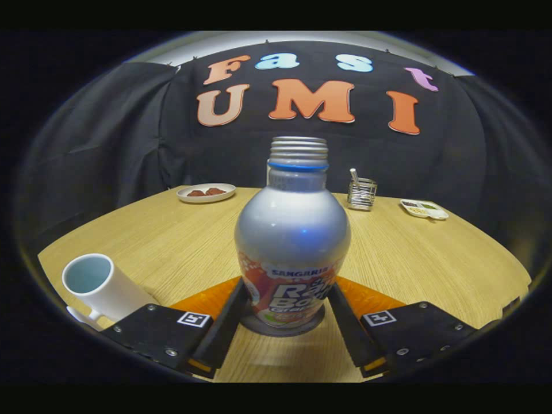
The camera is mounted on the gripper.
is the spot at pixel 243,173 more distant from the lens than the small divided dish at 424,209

yes

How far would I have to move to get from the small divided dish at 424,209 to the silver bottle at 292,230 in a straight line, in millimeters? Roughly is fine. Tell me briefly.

Looks like 642mm.

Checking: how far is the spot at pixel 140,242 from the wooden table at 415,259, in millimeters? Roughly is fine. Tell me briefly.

Estimated: 526mm.

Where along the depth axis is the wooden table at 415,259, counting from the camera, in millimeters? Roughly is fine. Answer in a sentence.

It's 252mm away.

